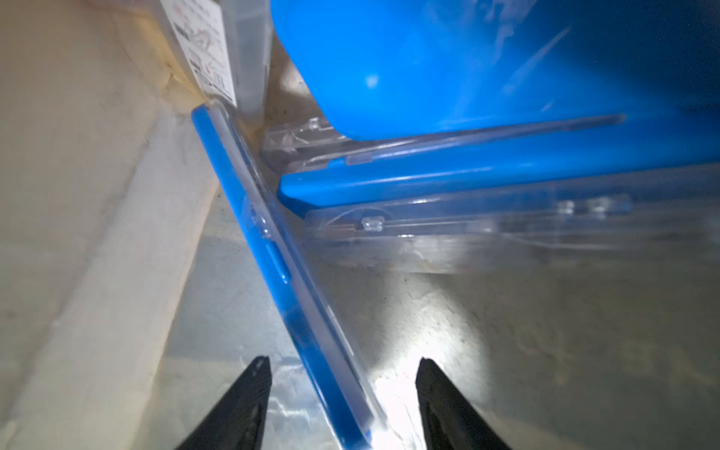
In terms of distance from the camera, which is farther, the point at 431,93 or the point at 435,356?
the point at 435,356

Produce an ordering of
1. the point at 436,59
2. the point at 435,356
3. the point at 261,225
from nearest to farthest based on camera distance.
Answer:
1. the point at 436,59
2. the point at 261,225
3. the point at 435,356

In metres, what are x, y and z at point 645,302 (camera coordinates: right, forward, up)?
(0.122, 0.103, -0.029)

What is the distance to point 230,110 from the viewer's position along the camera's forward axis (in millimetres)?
129

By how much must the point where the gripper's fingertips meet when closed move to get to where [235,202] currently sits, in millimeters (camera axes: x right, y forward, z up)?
(-49, 15, 60)

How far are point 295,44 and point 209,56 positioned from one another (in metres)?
0.054

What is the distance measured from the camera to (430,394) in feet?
0.269

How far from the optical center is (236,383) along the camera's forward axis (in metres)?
0.077

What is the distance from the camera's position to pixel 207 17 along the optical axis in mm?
85

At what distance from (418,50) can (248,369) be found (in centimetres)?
10.2

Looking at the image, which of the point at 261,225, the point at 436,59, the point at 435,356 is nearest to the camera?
the point at 436,59

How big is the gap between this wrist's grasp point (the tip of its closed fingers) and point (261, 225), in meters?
0.063

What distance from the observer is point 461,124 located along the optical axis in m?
0.075

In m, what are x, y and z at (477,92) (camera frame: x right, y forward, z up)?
(0.035, 0.067, 0.033)

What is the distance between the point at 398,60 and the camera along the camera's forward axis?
6.7 centimetres

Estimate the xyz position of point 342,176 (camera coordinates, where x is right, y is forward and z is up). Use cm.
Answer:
(-0.2, 9.9, 1.8)

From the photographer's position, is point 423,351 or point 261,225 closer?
point 261,225

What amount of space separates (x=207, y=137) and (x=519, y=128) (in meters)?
0.125

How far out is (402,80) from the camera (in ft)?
0.231

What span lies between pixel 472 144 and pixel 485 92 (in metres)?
0.017

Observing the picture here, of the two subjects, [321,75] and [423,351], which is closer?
[321,75]

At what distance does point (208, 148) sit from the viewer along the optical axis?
0.117 m

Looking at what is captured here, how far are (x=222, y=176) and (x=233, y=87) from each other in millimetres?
38

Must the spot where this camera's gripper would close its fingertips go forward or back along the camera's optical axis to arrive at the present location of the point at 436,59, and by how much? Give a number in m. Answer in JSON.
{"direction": "back", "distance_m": 0.031}

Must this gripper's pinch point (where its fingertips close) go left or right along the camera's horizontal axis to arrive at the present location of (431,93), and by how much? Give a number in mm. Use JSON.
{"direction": "right", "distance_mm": 23}

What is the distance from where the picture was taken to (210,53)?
0.329 feet
